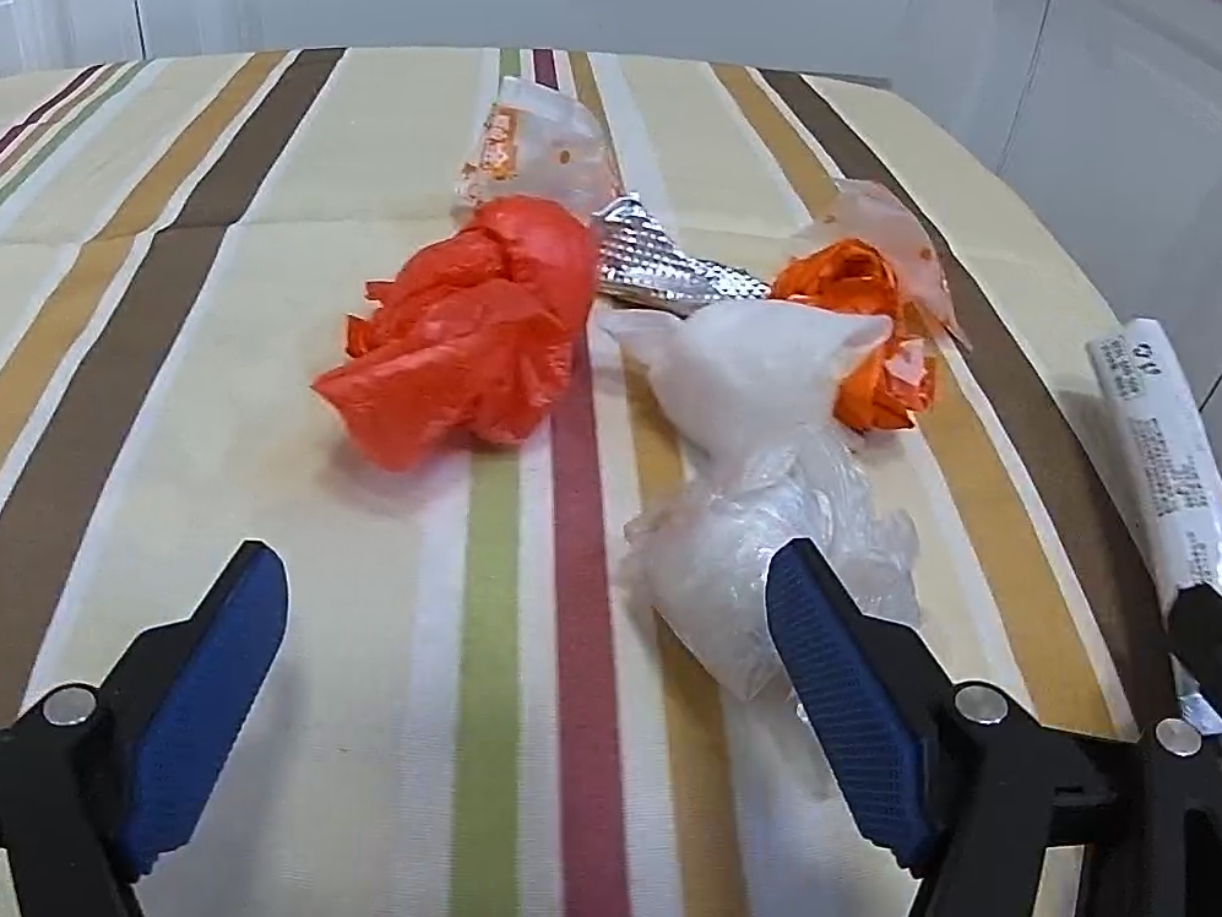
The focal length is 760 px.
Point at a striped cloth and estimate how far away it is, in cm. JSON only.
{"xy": [498, 891], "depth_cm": 11.0}
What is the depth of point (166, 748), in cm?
7.0
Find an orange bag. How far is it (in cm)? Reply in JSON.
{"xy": [470, 337], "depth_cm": 15.9}
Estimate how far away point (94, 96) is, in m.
0.390
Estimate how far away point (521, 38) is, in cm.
56.9
